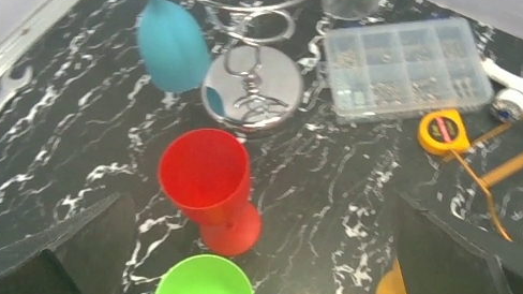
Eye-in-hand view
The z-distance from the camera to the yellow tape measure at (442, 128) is 594 mm.
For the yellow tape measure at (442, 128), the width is 59 mm.
